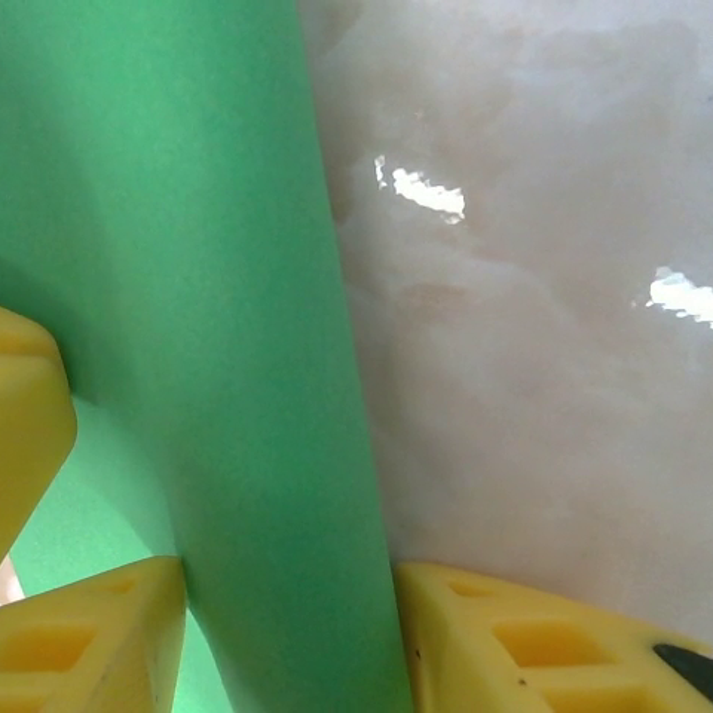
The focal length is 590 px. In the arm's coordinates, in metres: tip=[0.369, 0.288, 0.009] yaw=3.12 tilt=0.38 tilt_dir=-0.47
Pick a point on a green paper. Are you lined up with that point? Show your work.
Green paper: pixel (100, 164)
Where the gripper would land: (297, 583)
Gap right in the image ≈ -0.020 m
Gap up in the image ≈ 0.064 m
Image right, in the arm's axes = (cos(yaw), sin(yaw)) = (cos(3.12), sin(3.12)) = (-1.000, 0.022)
Image up, in the arm's axes = (-sin(yaw), cos(yaw)) = (-0.022, -1.000)
Move = gap right × image right + gap up × image up = -0.020 × (-1.000, 0.022) + 0.064 × (-0.022, -1.000) = (0.019, -0.064) m
Target = tip + move = (0.369, 0.288) + (0.019, -0.064) = (0.388, 0.224) m
Distance to move = √(0.019² + (-0.064)²) = 0.067 m
Lined up (within 0.02 m)? 0.067 ≥ 0.02, so no
